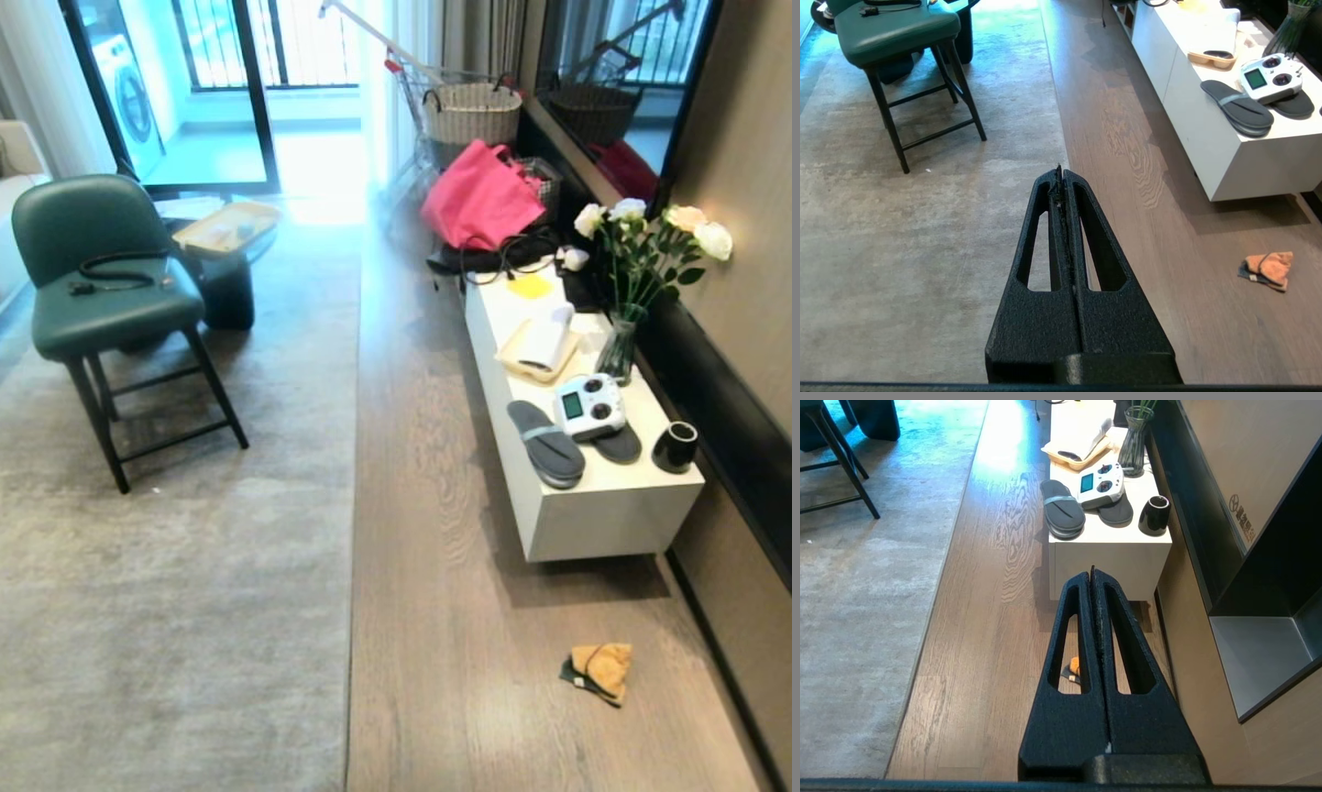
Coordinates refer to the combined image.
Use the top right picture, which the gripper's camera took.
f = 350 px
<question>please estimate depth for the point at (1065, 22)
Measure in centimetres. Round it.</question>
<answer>It's roughly 250 centimetres from the lens.</answer>
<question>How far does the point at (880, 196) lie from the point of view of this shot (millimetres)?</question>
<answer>1503 millimetres, roughly.</answer>
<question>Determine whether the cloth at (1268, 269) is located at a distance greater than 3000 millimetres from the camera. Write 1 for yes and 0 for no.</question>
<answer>0</answer>
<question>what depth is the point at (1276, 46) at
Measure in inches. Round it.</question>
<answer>Maybe 52 inches.</answer>
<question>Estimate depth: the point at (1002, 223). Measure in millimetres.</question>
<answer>Maybe 1412 millimetres.</answer>
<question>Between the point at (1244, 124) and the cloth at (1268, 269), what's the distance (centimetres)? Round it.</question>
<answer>Estimated: 51 centimetres.</answer>
